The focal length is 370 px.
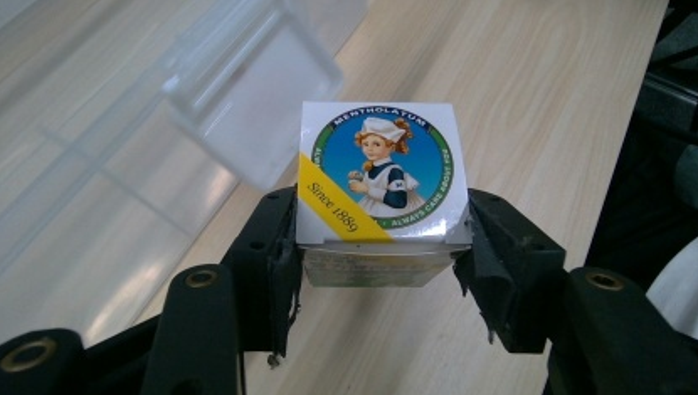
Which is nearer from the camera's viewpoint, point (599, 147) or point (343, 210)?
point (343, 210)

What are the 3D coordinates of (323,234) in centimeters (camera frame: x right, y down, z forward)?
(-0.6, 0.8, 8.2)

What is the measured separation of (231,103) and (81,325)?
13.7 cm

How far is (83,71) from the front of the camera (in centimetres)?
24.2

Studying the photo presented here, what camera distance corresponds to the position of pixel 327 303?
18.5cm

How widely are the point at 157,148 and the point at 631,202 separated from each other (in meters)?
0.307

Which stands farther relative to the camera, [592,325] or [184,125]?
[184,125]

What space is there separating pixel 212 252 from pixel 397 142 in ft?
0.466

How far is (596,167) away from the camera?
220 millimetres

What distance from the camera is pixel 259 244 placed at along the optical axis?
0.075 meters

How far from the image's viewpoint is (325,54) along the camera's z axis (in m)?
0.165

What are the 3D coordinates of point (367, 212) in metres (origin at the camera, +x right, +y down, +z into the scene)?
(0.004, 0.003, 0.082)

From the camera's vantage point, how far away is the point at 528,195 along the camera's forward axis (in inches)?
8.33

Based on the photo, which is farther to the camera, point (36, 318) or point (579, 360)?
point (36, 318)

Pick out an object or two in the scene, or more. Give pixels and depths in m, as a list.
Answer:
- small carton (375, 177): 0.085 m

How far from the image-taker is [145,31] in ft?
0.843

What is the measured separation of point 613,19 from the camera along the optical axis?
0.882ft

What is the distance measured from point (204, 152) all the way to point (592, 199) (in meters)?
0.231
